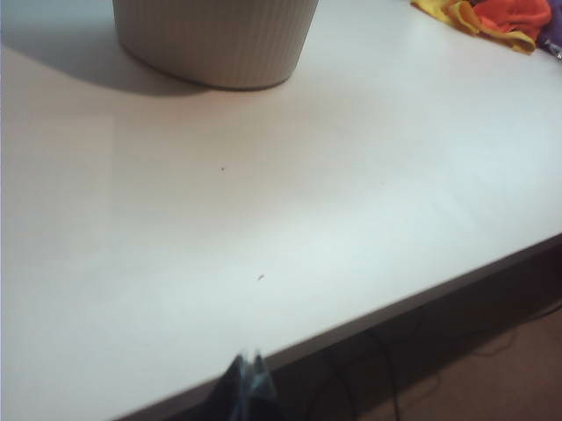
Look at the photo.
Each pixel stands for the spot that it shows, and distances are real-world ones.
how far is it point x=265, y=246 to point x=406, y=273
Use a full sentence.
As the crow flies, point x=265, y=246 to point x=406, y=273 is 3.7 inches.
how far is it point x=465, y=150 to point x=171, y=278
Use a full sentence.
As the crow flies, point x=465, y=150 to point x=171, y=278 is 12.9 inches.
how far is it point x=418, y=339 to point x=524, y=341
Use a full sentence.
As the crow flies, point x=418, y=339 to point x=524, y=341 is 14.1 inches.
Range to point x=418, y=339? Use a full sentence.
Relative to the camera, point x=418, y=339 sits at a depth of 44.7 inches.
